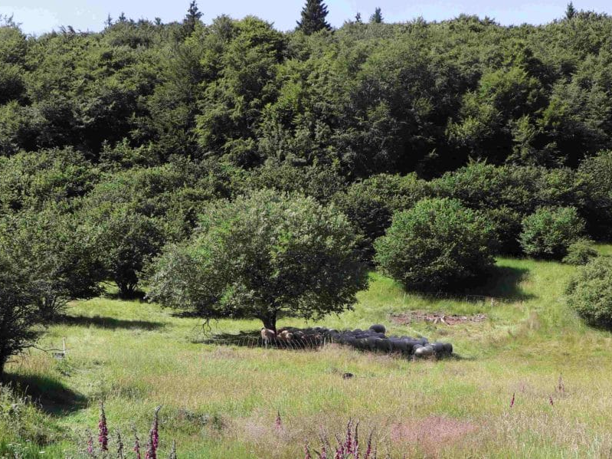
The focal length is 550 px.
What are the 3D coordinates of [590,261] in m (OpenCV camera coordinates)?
(18.89, 2.14, 35.95)

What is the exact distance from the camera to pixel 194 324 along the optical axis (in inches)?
1241

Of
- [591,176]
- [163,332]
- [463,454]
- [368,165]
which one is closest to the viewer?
[463,454]

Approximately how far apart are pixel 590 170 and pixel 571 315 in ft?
88.7

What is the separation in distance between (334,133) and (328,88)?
6.02 meters

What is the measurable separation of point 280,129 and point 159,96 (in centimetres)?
1904

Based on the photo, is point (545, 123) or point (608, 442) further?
point (545, 123)

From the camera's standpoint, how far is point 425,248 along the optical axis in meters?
40.9

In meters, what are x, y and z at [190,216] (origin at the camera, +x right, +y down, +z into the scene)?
(-11.01, -1.24, 52.47)

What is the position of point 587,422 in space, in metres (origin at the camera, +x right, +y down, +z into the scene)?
(4.73, 3.25, 9.10)

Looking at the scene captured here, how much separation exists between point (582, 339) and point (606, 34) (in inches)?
2268

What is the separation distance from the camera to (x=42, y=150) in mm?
65284

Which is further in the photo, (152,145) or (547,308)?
(152,145)

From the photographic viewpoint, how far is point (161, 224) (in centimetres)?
4345

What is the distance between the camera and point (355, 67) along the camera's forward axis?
68.2 metres

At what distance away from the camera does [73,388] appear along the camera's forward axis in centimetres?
1253

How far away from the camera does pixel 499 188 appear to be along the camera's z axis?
5200 centimetres

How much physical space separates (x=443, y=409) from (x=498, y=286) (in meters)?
33.7

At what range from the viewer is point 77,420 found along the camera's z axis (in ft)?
32.6

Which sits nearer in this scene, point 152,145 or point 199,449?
point 199,449

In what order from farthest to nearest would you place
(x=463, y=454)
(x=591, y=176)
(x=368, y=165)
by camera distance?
(x=368, y=165) > (x=591, y=176) > (x=463, y=454)

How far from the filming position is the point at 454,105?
65.8m

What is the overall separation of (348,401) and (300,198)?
1903cm
